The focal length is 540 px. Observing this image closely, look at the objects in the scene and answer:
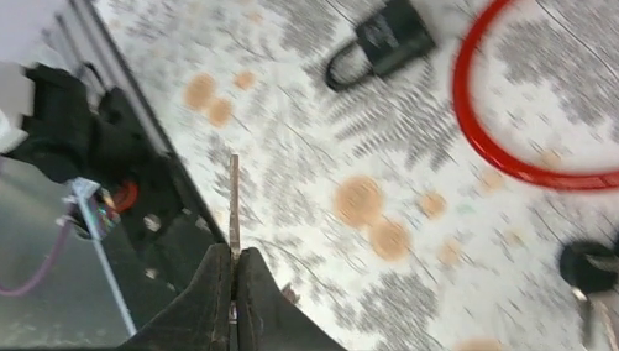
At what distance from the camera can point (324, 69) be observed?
0.457 metres

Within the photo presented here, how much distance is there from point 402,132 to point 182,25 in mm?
295

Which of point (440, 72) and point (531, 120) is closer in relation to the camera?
point (531, 120)

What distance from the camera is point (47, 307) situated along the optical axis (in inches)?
22.09

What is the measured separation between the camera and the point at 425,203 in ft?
1.308

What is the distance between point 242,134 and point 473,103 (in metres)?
0.203

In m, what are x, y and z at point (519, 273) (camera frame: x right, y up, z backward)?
(0.132, -0.063, -0.358)

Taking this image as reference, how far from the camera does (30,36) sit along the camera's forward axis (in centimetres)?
71.8

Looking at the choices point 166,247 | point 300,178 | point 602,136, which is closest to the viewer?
point 602,136

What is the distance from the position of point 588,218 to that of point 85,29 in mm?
600

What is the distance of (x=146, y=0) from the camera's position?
62.4 cm

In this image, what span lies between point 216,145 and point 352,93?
5.58 inches

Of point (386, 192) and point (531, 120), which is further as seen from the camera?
point (386, 192)

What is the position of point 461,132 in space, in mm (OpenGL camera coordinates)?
(107, 30, -401)

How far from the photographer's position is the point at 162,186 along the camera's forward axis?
0.518 meters

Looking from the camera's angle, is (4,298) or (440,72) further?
(4,298)

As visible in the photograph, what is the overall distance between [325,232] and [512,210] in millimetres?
136

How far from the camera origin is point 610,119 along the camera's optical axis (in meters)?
0.360

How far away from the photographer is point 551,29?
393mm

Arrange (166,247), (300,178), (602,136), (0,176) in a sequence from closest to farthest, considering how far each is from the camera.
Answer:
1. (602,136)
2. (300,178)
3. (166,247)
4. (0,176)

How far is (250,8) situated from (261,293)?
47.6 cm

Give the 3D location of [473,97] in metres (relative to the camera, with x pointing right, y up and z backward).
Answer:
(0.116, 0.056, -0.404)

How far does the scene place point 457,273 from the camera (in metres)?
0.375
